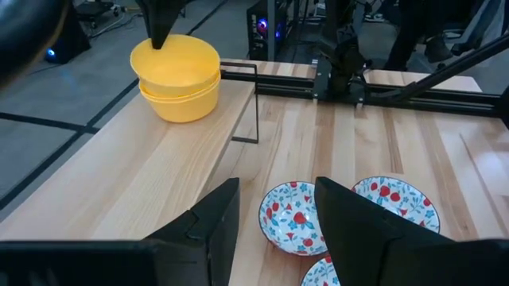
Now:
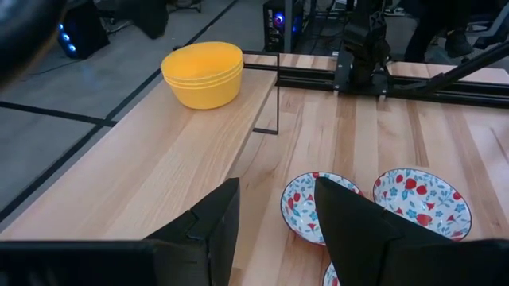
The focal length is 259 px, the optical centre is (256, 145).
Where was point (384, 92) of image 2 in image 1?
[361, 100]
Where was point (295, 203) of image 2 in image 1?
[274, 213]
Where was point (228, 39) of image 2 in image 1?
[213, 44]
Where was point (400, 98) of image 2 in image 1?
[376, 106]
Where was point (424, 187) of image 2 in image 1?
[397, 194]
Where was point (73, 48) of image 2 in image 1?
[52, 53]
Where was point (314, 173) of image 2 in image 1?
[292, 183]
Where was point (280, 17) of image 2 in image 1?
[263, 23]
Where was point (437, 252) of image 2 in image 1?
on the gripper
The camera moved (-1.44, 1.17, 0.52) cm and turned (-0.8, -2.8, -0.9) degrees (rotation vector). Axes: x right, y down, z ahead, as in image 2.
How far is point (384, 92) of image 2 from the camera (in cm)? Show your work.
Match in image 1: (361, 100)
Lens distortion: small
Corrected for the turn = (361, 100) rotated by (0.8, 2.8, 0.9) degrees = (377, 97)
Disparity in x = 377 − 384 = -7 px, too small to triangulate
Depth ≈ 59.6 cm
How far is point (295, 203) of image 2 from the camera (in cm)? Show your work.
Match in image 1: (274, 213)
Lens distortion: small
Corrected for the turn = (274, 213) rotated by (0.8, 2.8, 0.9) degrees = (286, 210)
Disparity in x = 286 − 295 = -9 px, too small to triangulate
Depth ≈ 39.8 cm
